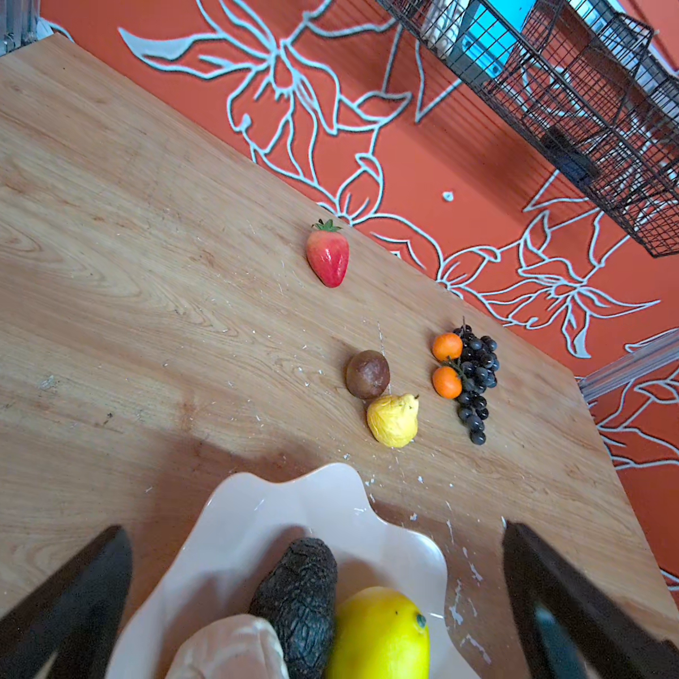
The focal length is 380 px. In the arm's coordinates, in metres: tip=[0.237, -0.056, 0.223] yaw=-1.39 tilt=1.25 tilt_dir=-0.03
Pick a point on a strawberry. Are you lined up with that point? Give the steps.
Strawberry: at (328, 259)
Spot straight below the gripper: (150, 620)
Gap right in the picture ≈ 0.137 m
Gap up in the picture ≈ 0.378 m
Picture right, in the arm's axes = (cos(yaw), sin(yaw)) = (cos(-1.39), sin(-1.39)) = (0.180, -0.984)
Picture up, in the arm's axes = (-sin(yaw), cos(yaw)) = (0.984, 0.180)
Move = gap right · picture right + gap up · picture up = 0.137 · (0.180, -0.984) + 0.378 · (0.984, 0.180) = (0.397, -0.067) m
New position = tip + move = (0.237, -0.056) + (0.397, -0.067) = (0.634, -0.123) m
Distance to move = √(0.397² + (-0.067)²) = 0.403 m
Lined up (within 0.02 m)? 0.403 ≥ 0.02, so no
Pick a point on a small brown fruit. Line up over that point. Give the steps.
Small brown fruit: at (366, 374)
Spot straight below the gripper: (150, 620)
Gap right in the picture ≈ 0.180 m
Gap up in the picture ≈ 0.218 m
Picture right, in the arm's axes = (cos(yaw), sin(yaw)) = (cos(-1.39), sin(-1.39)) = (0.180, -0.984)
Picture up, in the arm's axes = (-sin(yaw), cos(yaw)) = (0.984, 0.180)
Move = gap right · picture right + gap up · picture up = 0.180 · (0.180, -0.984) + 0.218 · (0.984, 0.180) = (0.247, -0.138) m
New position = tip + move = (0.237, -0.056) + (0.247, -0.138) = (0.484, -0.194) m
Distance to move = √(0.247² + (-0.138)²) = 0.283 m
Lined up to begin with (within 0.02 m)? 0.283 ≥ 0.02, so no
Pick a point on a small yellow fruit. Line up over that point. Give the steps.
Small yellow fruit: at (393, 420)
Spot straight below the gripper: (150, 620)
Gap right in the picture ≈ 0.211 m
Gap up in the picture ≈ 0.173 m
Picture right, in the arm's axes = (cos(yaw), sin(yaw)) = (cos(-1.39), sin(-1.39)) = (0.180, -0.984)
Picture up, in the arm's axes = (-sin(yaw), cos(yaw)) = (0.984, 0.180)
Move = gap right · picture right + gap up · picture up = 0.211 · (0.180, -0.984) + 0.173 · (0.984, 0.180) = (0.208, -0.176) m
New position = tip + move = (0.237, -0.056) + (0.208, -0.176) = (0.445, -0.232) m
Distance to move = √(0.208² + (-0.176)²) = 0.272 m
Lined up to begin with (within 0.02 m)? 0.272 ≥ 0.02, so no
